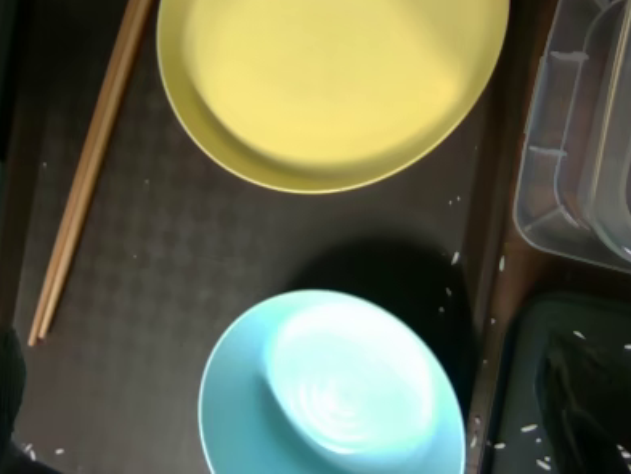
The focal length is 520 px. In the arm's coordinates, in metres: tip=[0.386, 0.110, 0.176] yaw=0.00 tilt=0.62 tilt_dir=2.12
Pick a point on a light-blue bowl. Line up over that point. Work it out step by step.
Light-blue bowl: pixel (329, 396)
Spot straight below the gripper: (397, 281)
Offset right in the image ~ -0.036 m
Offset up in the image ~ -0.060 m
Image right, in the arm's axes = (cos(yaw), sin(yaw)) = (cos(0.00), sin(0.00)) = (1.000, 0.000)
Image up, in the arm's axes = (-sin(yaw), cos(yaw)) = (0.000, 1.000)
Move = offset right * image right + offset up * image up = -0.036 * (1.000, 0.000) + (-0.060) * (0.000, 1.000) = (-0.036, -0.060) m
Target = tip + move = (0.386, 0.110) + (-0.036, -0.060) = (0.350, 0.050) m
Distance to move = sqrt((-0.036)**2 + (-0.060)**2) = 0.070 m
Lined up already (within 0.02 m)? 0.070 >= 0.02, so no
